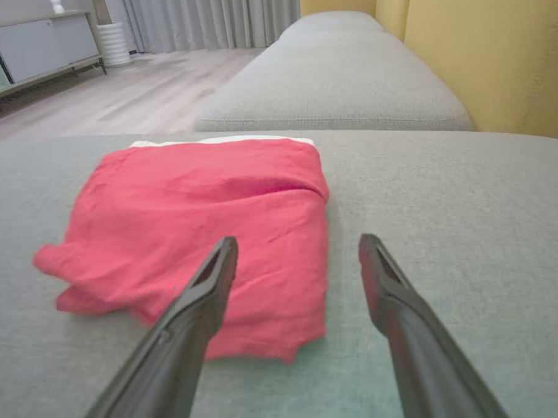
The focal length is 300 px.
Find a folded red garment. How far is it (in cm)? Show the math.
Position in the image: (207, 221)
Edge pixels: (60, 243), (327, 251)
Size in the image = √((327 − 60)² + (251 − 243)²) = 267 px
True size ≈ 16.6 cm
Depth = focal length × true size / size in the image = 300 × 16.6 / 267 = 18.7 cm
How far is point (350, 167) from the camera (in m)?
0.31
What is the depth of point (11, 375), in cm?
16.3
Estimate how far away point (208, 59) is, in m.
2.91
